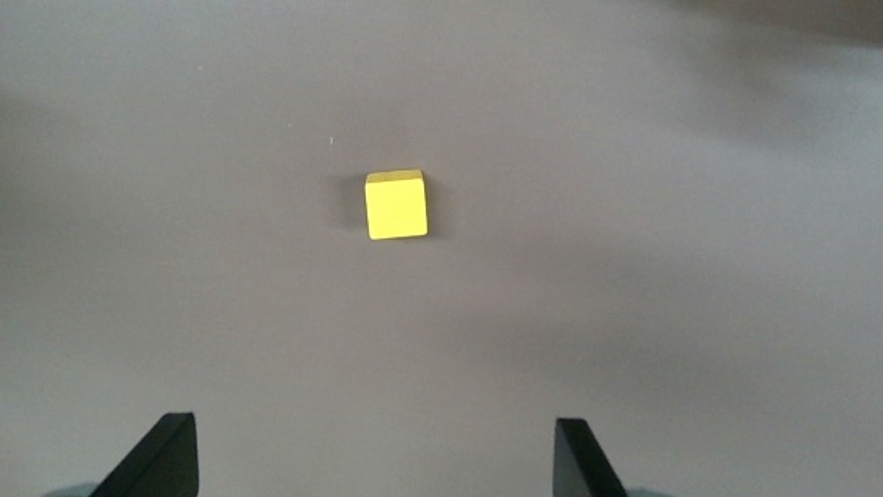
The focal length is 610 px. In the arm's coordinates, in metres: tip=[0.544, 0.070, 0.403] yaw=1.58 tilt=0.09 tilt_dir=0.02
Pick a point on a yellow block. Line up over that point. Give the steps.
Yellow block: pixel (394, 193)
Going straight down, the gripper lands at: (403, 195)
Error right in the picture ≈ -0.007 m
Error up in the picture ≈ 0.002 m
Picture right, in the arm's axes = (cos(yaw), sin(yaw)) = (cos(1.58), sin(1.58)) = (-0.009, 1.000)
Picture up, in the arm's axes = (-sin(yaw), cos(yaw)) = (-1.000, -0.009)
Move = error right * picture right + error up * picture up = -0.007 * (-0.009, 1.000) + 0.002 * (-1.000, -0.009) = (-0.002, -0.007) m
Target = tip + move = (0.544, 0.070) + (-0.002, -0.007) = (0.542, 0.063) m
Length of the move = sqrt((-0.002)^2 + (-0.007)^2) = 0.007 m
Lined up before moving (within 0.02 m)? 0.007 < 0.02, so yes
